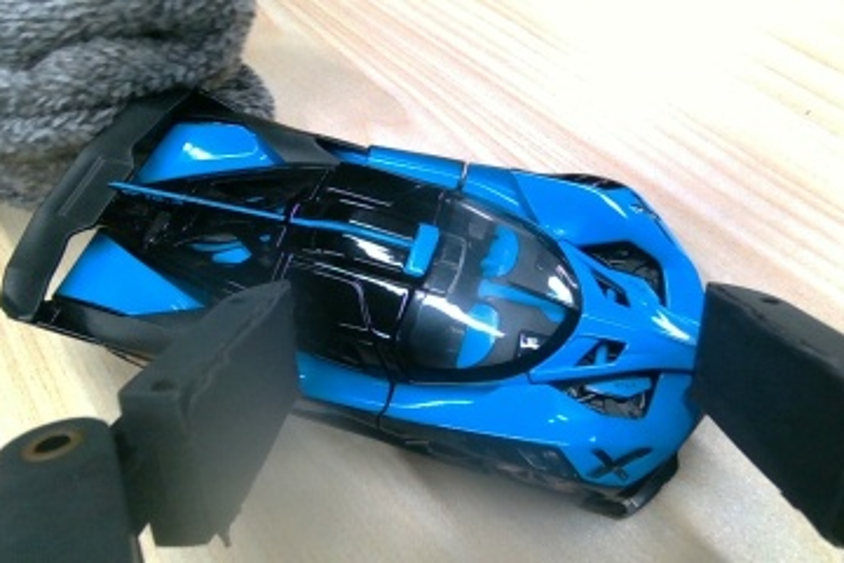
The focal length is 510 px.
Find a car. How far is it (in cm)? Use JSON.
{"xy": [498, 292], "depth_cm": 9.7}
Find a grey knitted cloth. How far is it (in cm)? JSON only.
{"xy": [57, 57], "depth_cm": 11.6}
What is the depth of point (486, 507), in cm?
10.6
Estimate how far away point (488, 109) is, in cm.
16.2
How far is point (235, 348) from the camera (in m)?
0.065
